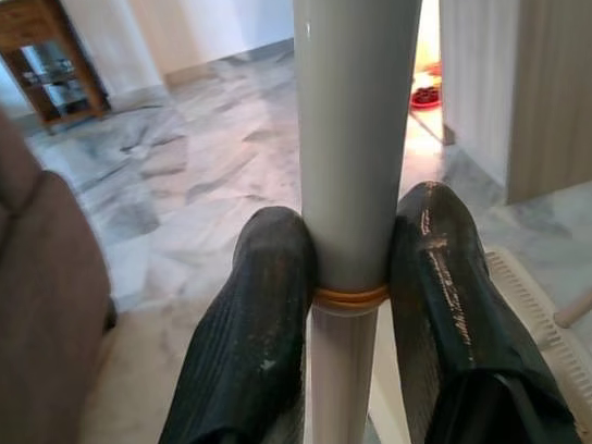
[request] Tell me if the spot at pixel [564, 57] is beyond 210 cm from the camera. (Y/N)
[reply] N
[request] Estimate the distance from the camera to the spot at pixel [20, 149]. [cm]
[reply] 98 cm
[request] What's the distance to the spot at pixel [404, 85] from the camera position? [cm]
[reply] 8 cm
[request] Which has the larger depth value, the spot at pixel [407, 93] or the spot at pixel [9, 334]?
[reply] The spot at pixel [9, 334]
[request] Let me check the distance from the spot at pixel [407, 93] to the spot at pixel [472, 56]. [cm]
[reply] 129 cm
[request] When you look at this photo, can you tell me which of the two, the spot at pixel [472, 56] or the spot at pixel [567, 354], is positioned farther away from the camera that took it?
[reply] The spot at pixel [472, 56]
